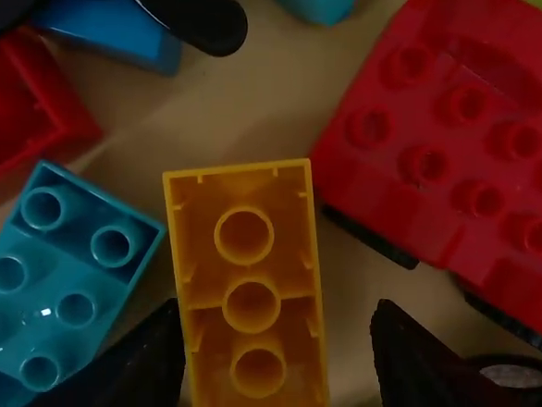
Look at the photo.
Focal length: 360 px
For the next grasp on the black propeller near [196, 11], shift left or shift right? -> Left
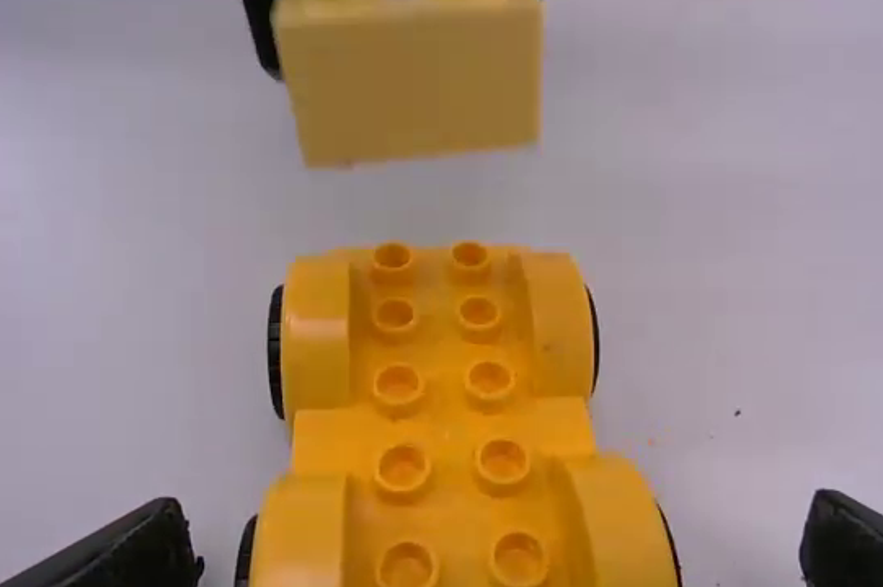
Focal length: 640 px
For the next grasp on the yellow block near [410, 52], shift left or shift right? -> Left
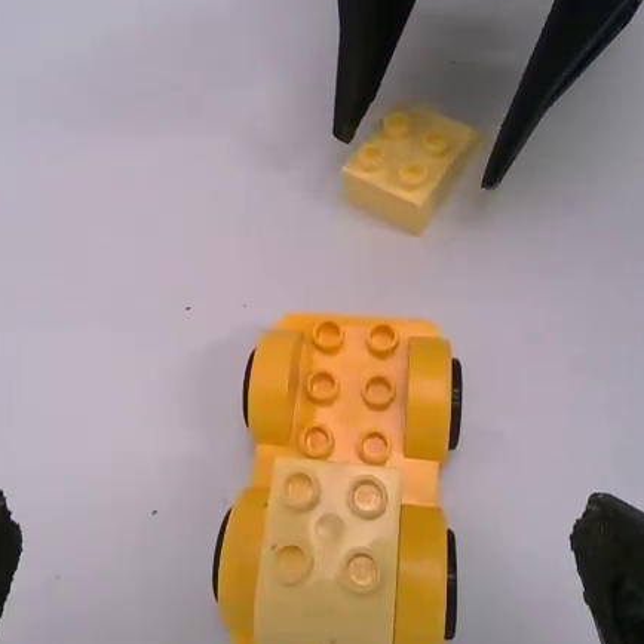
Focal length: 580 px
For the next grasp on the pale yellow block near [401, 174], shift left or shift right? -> Right
